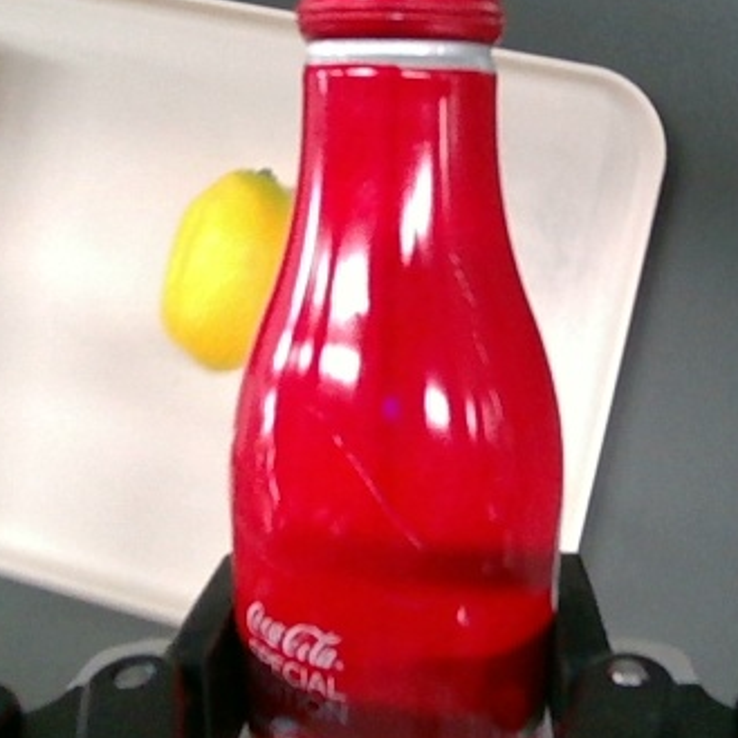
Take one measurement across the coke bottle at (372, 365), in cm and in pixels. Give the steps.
Physical size ≈ 3.9 cm
Endpoints: (250, 365), (548, 365)
Size in pixels = 548 - 250 = 298 px
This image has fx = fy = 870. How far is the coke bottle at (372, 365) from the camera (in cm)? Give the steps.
Distance from the camera = focal length * physical size / size in pixels = 870 * 3.9 / 298 = 11.4 cm
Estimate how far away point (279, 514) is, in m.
0.110
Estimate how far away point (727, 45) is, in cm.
34.3
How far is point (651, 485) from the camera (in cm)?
34.9
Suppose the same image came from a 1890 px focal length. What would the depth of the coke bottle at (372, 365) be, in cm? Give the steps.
Distance from the camera = focal length * physical size / size in pixels = 1890 * 3.9 / 298 = 24.7 cm
